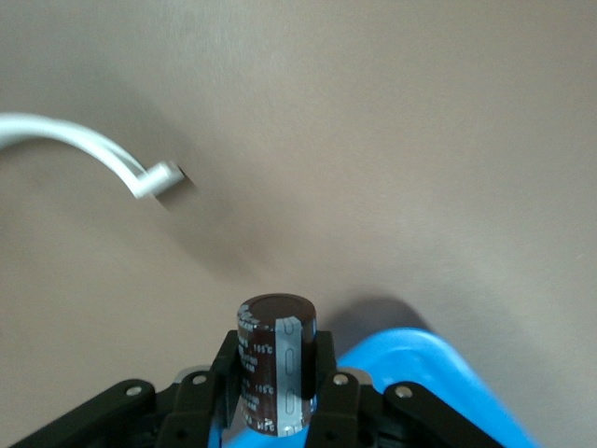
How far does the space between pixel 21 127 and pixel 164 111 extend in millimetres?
77

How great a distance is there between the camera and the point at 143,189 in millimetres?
203

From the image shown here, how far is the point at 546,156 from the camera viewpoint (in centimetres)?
22.1

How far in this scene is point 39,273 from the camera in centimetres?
24.2

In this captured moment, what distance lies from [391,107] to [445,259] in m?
0.103

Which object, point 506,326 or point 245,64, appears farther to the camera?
point 506,326

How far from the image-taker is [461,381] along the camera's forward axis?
22.3cm

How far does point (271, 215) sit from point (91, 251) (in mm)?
123

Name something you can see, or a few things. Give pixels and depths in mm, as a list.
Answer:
- capacitor (275, 341): 124 mm

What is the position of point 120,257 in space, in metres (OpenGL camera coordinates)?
(-0.120, -0.019, -0.238)

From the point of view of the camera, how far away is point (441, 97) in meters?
0.216

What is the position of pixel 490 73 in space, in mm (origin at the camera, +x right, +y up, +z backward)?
(112, 92, -213)

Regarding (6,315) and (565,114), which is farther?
(6,315)

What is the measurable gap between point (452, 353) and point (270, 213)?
0.139 meters

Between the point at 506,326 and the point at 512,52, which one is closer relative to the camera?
the point at 512,52

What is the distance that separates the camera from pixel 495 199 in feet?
0.742

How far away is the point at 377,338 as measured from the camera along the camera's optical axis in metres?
0.217

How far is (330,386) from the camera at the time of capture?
114 mm
